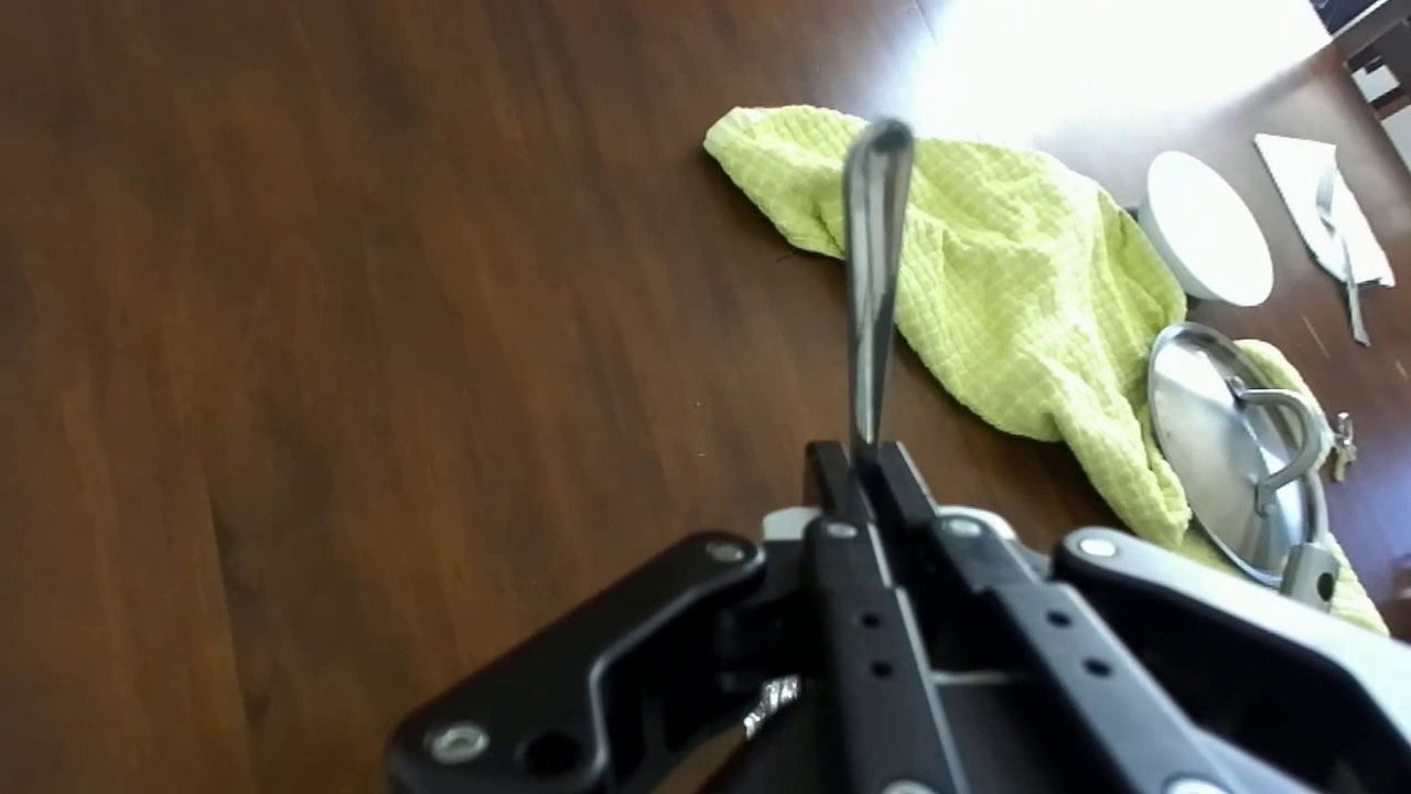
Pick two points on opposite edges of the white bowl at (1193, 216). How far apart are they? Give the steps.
Real size ≈ 13.7 cm
Edges: (1154, 161), (1255, 304)
Size in the image = √((1255 − 1154)² + (304 − 161)²) = 175 px
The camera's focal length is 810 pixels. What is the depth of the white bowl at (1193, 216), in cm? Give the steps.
Distance = focal length × real size ÷ size in the image = 810 × 13.7 ÷ 175 = 63.4 cm
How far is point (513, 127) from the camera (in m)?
0.427
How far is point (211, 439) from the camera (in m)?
0.309
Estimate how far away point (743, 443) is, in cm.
40.9
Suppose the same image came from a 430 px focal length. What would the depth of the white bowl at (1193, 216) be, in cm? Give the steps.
Distance = focal length × real size ÷ size in the image = 430 × 13.7 ÷ 175 = 33.7 cm
